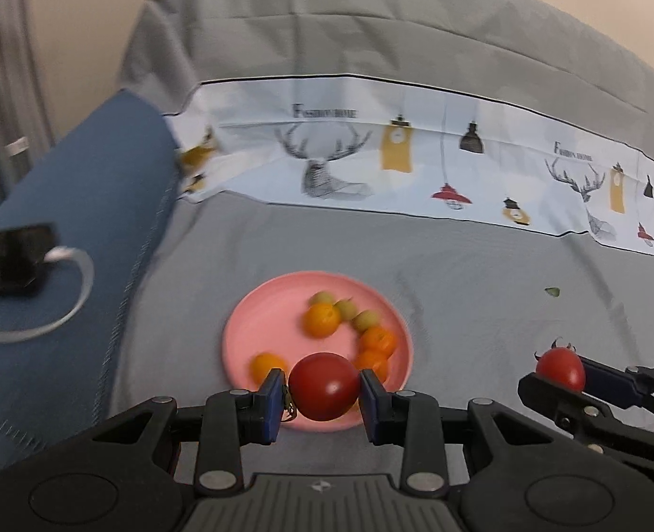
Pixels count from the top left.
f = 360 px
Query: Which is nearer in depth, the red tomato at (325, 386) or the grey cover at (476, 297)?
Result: The red tomato
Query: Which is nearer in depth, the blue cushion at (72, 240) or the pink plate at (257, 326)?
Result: The blue cushion
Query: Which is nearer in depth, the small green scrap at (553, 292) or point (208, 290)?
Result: Point (208, 290)
